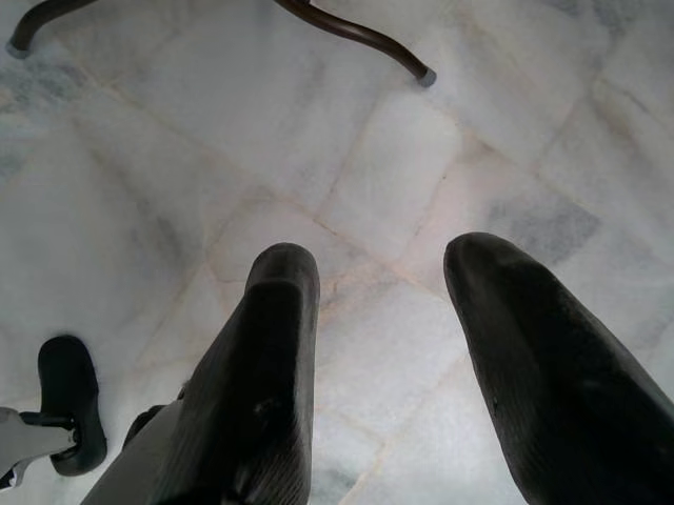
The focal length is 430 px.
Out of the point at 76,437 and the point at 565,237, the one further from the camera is the point at 565,237.
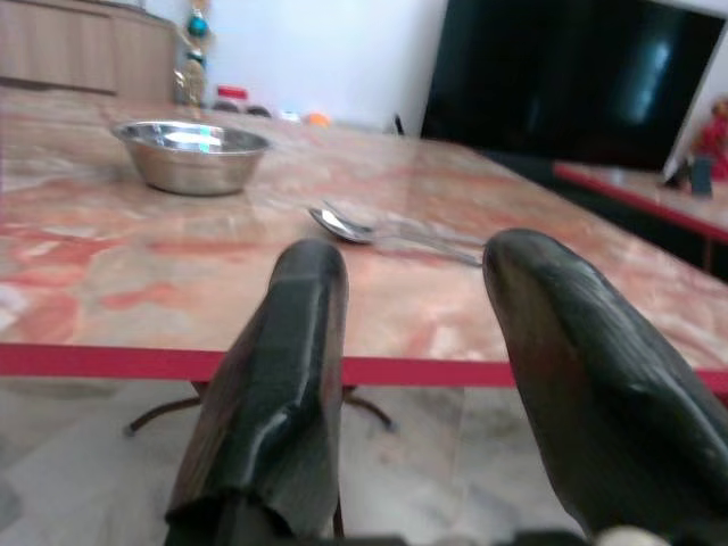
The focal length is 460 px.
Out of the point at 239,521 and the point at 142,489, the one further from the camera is the point at 142,489.
